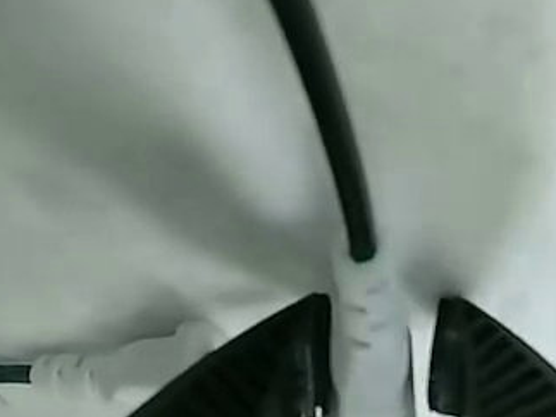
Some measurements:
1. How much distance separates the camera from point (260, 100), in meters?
about 0.093 metres
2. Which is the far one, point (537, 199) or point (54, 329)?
point (54, 329)
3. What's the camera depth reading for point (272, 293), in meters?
about 0.125 metres
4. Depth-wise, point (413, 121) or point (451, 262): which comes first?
point (413, 121)
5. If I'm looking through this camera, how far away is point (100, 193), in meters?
about 0.112 metres
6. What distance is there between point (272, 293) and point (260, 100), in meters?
about 0.042 metres
